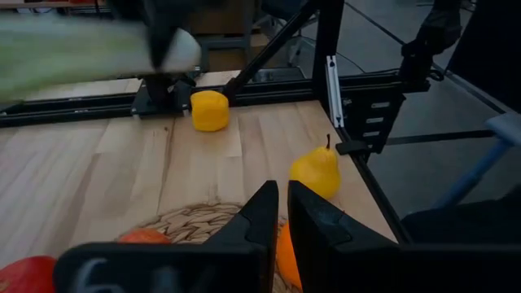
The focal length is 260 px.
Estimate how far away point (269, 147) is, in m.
0.503
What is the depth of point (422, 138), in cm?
177.2
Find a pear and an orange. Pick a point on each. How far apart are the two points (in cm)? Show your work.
Pear: pixel (313, 171), depth ≈ 37.4 cm
Orange: pixel (286, 260), depth ≈ 27.4 cm
Offset in the image plane ≈ 9.7 cm
Depth offset = 37.4 - 27.4 = 10.0 cm
Straight-line distance = sqrt(offset in the image plane^2 + depth offset^2) = sqrt(9.7^2 + 10.0^2) = 13.9 cm
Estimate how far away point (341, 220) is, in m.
0.070
